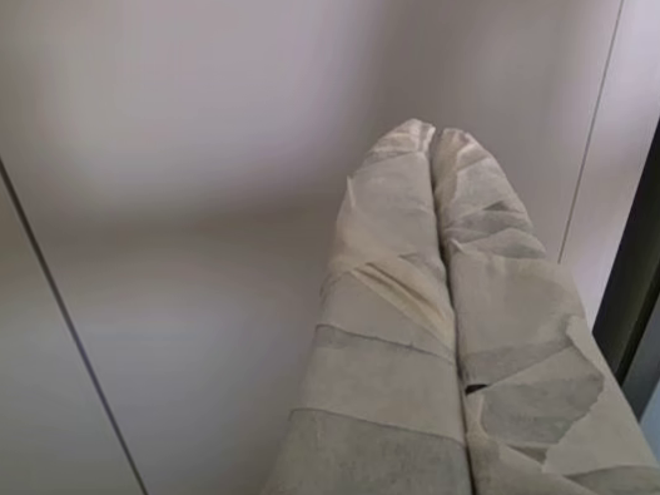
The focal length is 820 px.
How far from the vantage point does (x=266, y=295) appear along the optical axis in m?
0.732

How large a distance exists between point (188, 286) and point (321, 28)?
0.870 feet

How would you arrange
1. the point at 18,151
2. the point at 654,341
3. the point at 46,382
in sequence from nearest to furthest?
the point at 18,151
the point at 46,382
the point at 654,341

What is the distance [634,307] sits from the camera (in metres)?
0.887

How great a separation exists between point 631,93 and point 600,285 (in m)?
0.269

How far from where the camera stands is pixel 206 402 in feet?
2.755

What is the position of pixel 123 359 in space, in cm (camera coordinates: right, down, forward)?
(-18.5, 9.8, 74.9)

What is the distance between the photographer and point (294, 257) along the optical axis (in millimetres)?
704

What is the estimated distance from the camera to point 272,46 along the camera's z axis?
53.6 centimetres

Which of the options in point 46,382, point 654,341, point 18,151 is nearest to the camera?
point 18,151

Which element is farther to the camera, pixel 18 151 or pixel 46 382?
pixel 46 382

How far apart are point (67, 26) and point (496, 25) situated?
28.9 cm

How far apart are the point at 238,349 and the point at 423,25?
0.370 metres

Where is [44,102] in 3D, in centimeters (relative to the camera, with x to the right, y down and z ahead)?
(-18.1, -9.3, 52.2)

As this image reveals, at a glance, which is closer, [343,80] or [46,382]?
[343,80]

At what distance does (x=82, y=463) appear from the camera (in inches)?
34.03

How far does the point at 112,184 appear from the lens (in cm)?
59.1

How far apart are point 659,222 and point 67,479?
66.1 centimetres

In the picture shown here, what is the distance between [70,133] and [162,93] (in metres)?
0.067

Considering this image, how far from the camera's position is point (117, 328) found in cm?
71.5

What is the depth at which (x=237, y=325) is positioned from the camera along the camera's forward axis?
0.758 meters

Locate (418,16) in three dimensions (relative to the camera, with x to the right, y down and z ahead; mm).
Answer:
(61, -158, 548)

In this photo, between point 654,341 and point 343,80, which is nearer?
point 343,80
